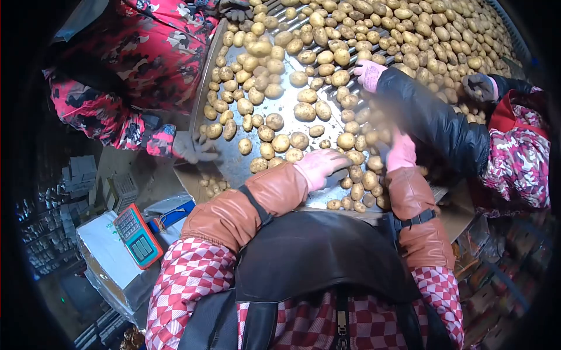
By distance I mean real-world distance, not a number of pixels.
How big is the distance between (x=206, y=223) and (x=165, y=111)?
1.648ft

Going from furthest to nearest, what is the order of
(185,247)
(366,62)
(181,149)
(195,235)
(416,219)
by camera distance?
(181,149), (366,62), (416,219), (195,235), (185,247)

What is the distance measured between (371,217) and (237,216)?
39.2 cm

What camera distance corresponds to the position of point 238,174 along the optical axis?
59.6 centimetres

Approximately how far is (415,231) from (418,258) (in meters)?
0.061

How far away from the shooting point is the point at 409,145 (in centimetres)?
38.2

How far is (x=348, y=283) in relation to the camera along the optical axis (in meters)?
0.159

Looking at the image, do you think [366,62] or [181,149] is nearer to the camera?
[366,62]

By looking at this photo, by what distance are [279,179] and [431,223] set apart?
342 millimetres

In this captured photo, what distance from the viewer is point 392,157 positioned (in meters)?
0.385

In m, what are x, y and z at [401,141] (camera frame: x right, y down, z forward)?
(0.271, -0.084, 0.384)

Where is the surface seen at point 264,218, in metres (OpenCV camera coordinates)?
(-0.059, 0.093, 0.371)

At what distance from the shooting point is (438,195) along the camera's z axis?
44.1 cm

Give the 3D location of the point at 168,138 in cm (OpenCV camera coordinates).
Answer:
(-35.1, -10.5, 41.3)

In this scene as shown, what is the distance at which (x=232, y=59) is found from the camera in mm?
515

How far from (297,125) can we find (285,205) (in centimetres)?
27.5

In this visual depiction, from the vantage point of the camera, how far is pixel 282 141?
516mm

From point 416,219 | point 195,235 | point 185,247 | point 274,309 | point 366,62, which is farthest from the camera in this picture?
point 366,62

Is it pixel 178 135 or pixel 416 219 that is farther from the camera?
pixel 178 135

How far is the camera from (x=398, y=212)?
354 millimetres

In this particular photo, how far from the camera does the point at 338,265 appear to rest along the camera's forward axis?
193mm

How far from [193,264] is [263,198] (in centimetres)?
19.2
